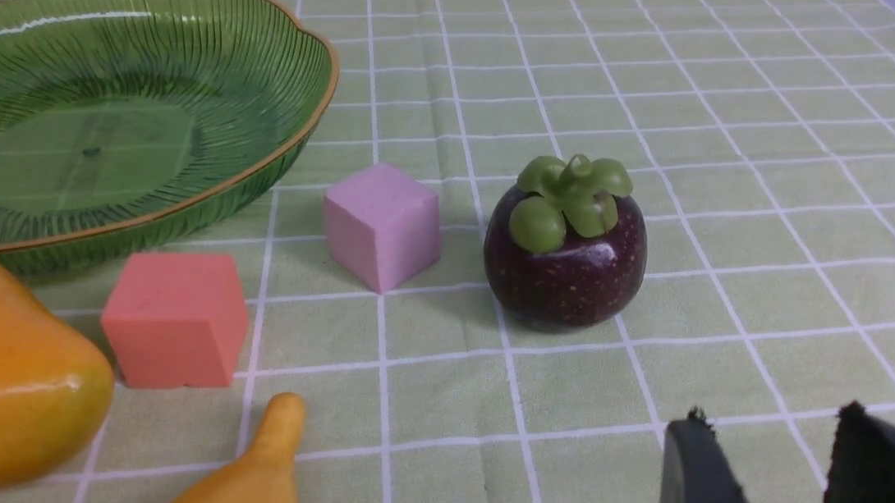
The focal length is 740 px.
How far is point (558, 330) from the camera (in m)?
0.296
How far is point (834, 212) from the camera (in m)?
0.357
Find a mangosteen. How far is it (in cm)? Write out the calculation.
Pixel: (566, 242)
Edge pixels: (561, 160), (569, 330)
Size in the image = √((569 − 561)² + (330 − 160)²) = 170 px
Actual size ≈ 6.3 cm
Depth = focal length × actual size / size in the image = 740 × 6.3 / 170 = 27.4 cm
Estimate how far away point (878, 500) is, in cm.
10.1
